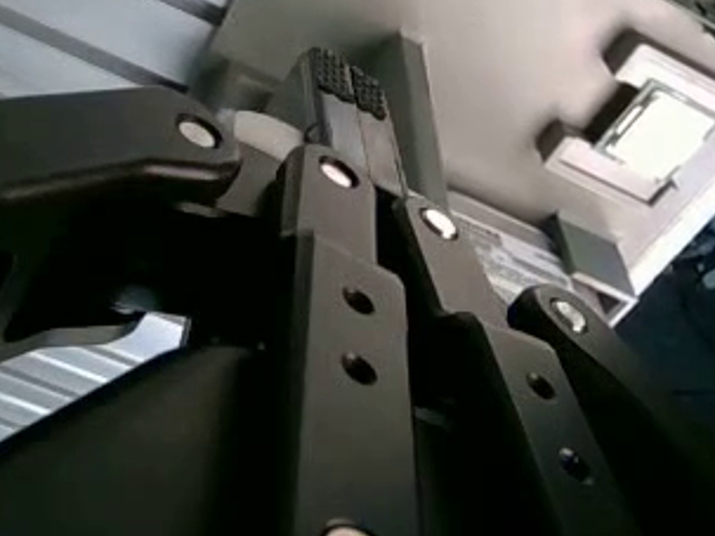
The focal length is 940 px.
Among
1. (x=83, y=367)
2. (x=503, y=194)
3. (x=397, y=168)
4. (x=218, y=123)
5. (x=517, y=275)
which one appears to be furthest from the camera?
(x=83, y=367)

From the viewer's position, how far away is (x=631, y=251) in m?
0.443

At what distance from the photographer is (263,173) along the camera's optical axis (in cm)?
12.4

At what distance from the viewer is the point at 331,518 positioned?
0.229 feet

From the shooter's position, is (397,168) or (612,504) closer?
(612,504)

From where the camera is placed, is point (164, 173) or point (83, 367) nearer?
point (164, 173)

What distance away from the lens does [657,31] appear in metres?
0.373

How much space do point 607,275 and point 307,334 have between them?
0.342 meters

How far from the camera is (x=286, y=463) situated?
0.073m

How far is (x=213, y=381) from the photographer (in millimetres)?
85

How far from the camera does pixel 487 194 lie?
1.371 ft

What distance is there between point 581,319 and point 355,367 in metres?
0.045

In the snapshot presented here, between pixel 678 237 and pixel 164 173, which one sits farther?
pixel 678 237

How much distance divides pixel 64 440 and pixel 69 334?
37mm

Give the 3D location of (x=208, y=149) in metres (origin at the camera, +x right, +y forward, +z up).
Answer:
(-0.018, 0.109, 0.014)

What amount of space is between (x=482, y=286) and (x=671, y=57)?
0.926ft

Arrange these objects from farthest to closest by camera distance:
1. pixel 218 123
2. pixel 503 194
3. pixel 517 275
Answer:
1. pixel 503 194
2. pixel 517 275
3. pixel 218 123

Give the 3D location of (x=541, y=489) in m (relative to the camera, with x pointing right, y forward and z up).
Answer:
(0.016, 0.084, -0.019)

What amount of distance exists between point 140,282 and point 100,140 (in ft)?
0.063

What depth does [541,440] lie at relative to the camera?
0.295 ft

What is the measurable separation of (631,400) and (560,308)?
1.7 cm

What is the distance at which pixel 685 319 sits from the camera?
1.583 metres

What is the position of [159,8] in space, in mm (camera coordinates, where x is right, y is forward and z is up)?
(-80, 364, 105)
